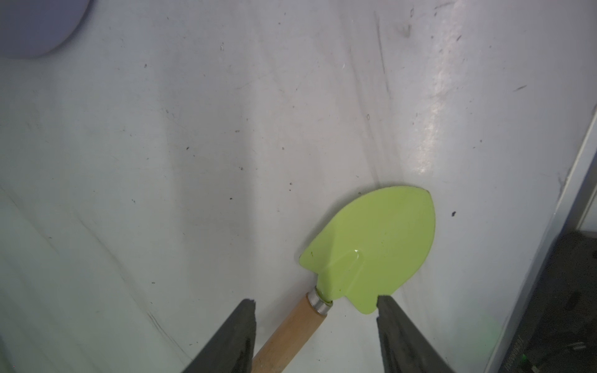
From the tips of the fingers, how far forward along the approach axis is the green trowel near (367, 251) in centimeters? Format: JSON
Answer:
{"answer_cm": 5.0}
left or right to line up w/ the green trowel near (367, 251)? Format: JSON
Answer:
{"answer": "right"}
